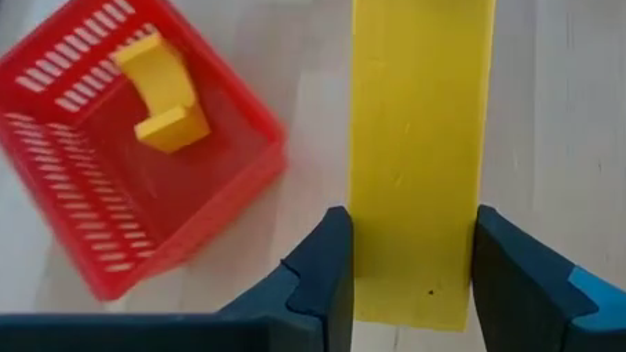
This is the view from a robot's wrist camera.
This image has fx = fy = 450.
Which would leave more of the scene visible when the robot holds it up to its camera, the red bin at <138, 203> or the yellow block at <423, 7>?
The yellow block.
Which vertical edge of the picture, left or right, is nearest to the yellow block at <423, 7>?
Right.
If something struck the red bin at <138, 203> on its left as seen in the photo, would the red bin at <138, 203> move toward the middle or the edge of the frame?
The middle.
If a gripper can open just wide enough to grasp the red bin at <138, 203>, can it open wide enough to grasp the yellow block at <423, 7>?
Yes.
